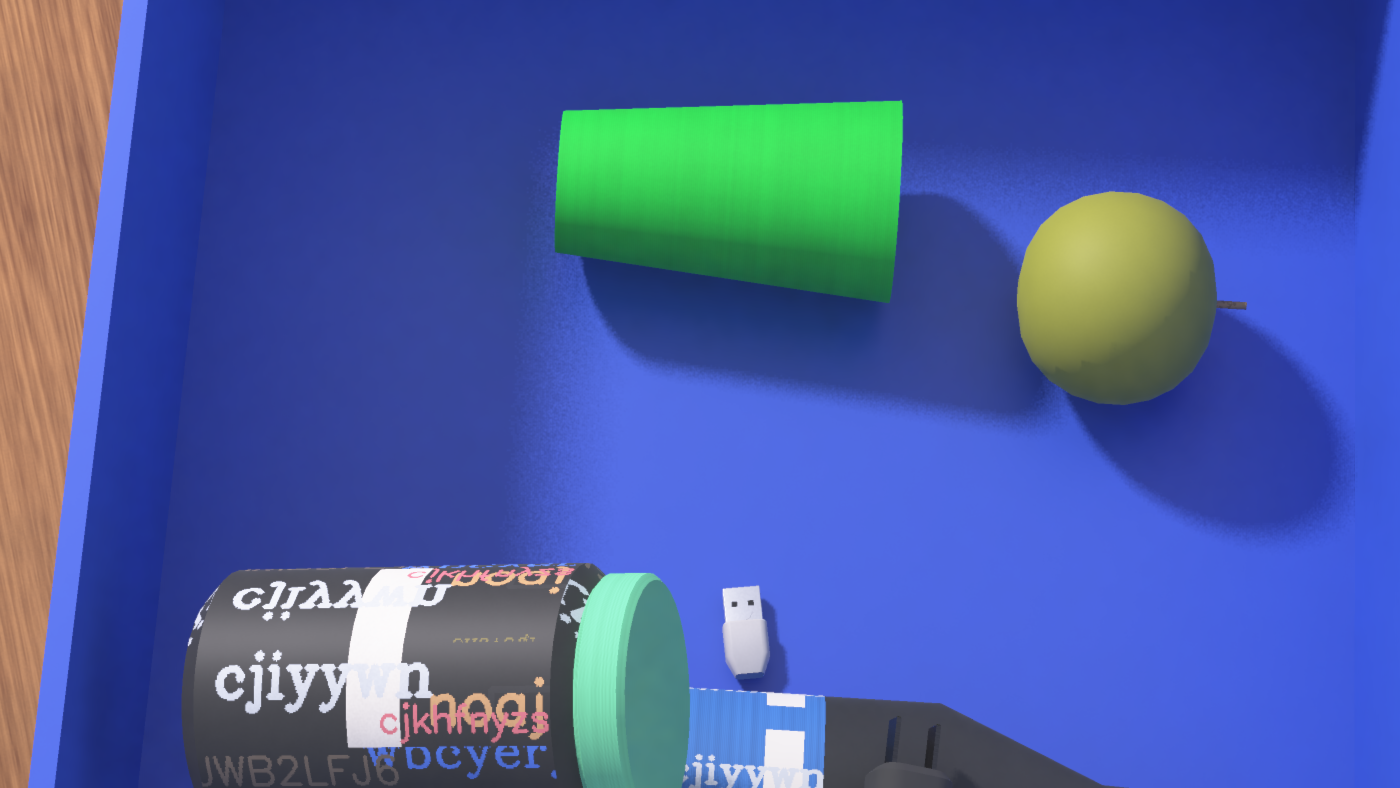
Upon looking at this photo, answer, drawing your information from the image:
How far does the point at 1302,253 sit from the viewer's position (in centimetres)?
139.3

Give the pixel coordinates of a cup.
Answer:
(738, 192)

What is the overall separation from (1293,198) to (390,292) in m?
0.304

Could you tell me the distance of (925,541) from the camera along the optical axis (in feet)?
4.440

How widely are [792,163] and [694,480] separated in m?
0.110

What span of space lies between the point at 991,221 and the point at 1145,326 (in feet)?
0.319

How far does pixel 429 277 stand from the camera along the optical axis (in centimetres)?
138.4

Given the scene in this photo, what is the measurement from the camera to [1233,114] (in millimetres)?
1411

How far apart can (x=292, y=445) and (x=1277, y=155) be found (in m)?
0.345

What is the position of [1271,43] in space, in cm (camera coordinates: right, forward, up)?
(19.5, 142.1, 12.0)

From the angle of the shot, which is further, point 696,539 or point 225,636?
point 696,539

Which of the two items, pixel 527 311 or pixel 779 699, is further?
pixel 527 311

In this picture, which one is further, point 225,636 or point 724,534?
point 724,534

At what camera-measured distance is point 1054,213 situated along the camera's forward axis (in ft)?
4.421

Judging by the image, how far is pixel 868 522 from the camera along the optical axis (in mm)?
1355

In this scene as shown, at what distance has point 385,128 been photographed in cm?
140.4

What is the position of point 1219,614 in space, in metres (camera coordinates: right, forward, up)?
(0.168, 1.346, -0.071)

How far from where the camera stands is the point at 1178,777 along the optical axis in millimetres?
1326
